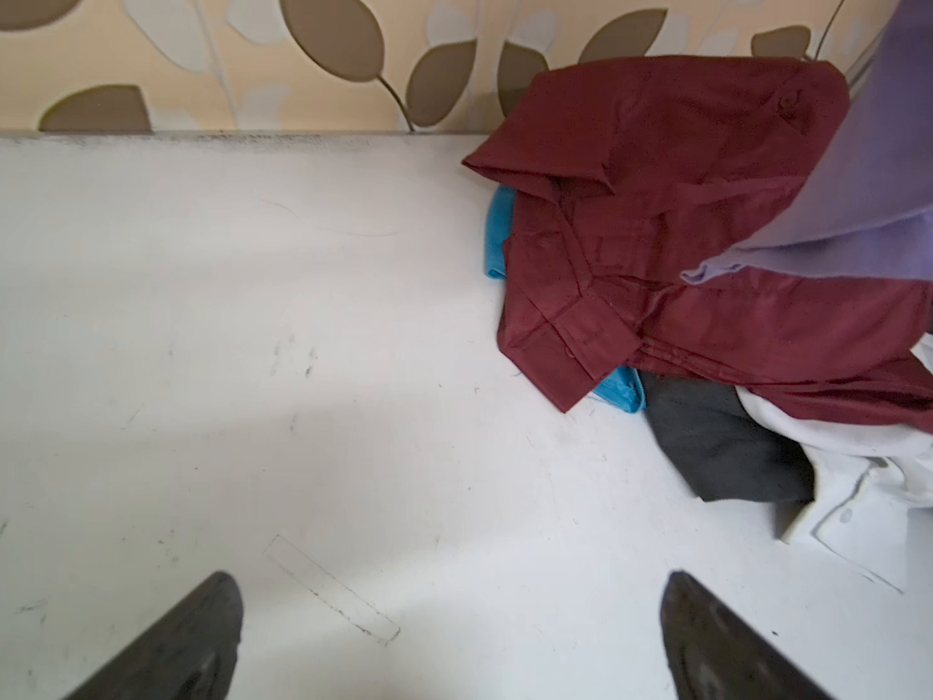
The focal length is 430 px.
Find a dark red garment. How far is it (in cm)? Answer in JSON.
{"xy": [655, 155], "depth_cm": 36.5}
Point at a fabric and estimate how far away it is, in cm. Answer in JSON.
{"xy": [883, 470], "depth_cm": 29.8}
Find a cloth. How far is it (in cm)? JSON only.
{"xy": [621, 391], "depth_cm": 34.3}
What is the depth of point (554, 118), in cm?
38.6
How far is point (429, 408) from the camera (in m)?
0.313
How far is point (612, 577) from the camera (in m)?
0.275
